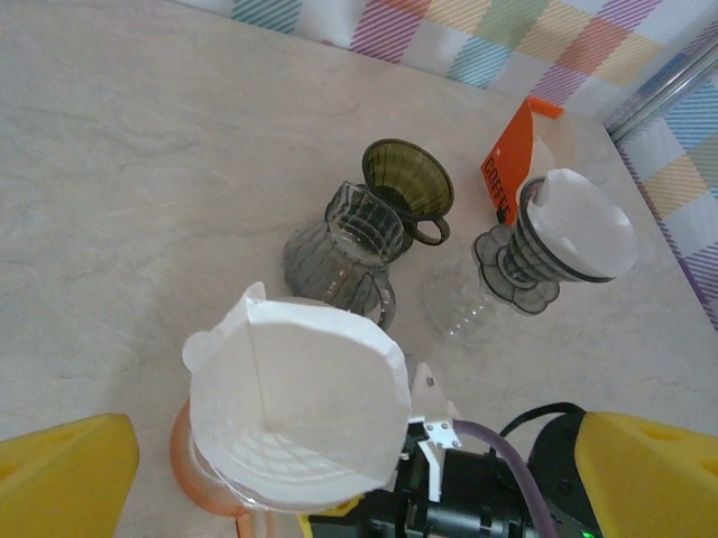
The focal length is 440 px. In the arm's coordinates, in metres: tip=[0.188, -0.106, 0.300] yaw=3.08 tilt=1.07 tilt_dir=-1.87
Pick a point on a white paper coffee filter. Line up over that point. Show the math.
White paper coffee filter: pixel (338, 367)
Where the gripper would land: (197, 516)
Offset right in the image: about 0.037 m
Offset up in the image: about 0.055 m
Image right, in the arm's axes = (cos(yaw), sin(yaw)) = (cos(3.08), sin(3.08)) = (-0.998, 0.062)
Image up, in the arm's axes = (-sin(yaw), cos(yaw)) = (-0.062, -0.998)
Move = offset right * image right + offset up * image up = 0.037 * (-0.998, 0.062) + 0.055 * (-0.062, -0.998) = (-0.040, -0.053) m
New position = tip + move = (0.188, -0.106) + (-0.040, -0.053) = (0.148, -0.159) m
Length of the move = sqrt((-0.040)^2 + (-0.053)^2) = 0.066 m
Lined up before moving (within 0.02 m)? 0.066 >= 0.02, so no
